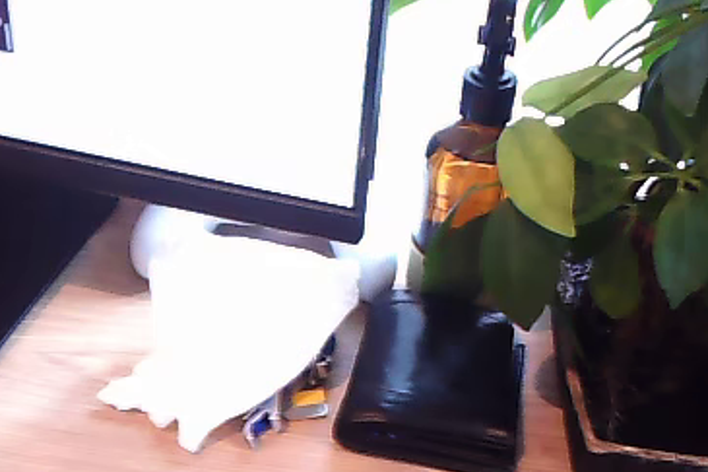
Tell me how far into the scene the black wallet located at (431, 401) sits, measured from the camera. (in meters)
0.46m

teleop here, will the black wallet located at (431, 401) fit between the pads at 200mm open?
Yes

